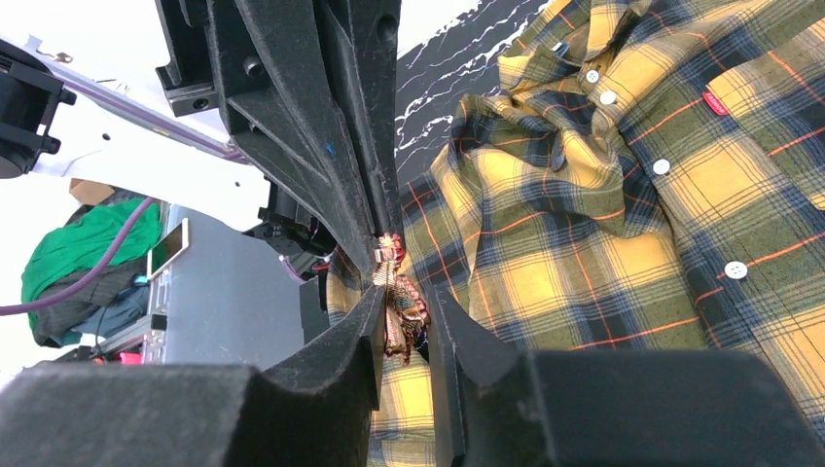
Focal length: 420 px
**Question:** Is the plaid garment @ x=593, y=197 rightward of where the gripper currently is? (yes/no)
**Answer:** Yes

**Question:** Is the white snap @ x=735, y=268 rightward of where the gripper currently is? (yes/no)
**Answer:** Yes

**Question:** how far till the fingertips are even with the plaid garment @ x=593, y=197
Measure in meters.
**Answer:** 0.161 meters in the pointing direction.

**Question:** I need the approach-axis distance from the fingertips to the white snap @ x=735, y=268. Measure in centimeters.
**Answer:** Approximately 8.6 centimeters.

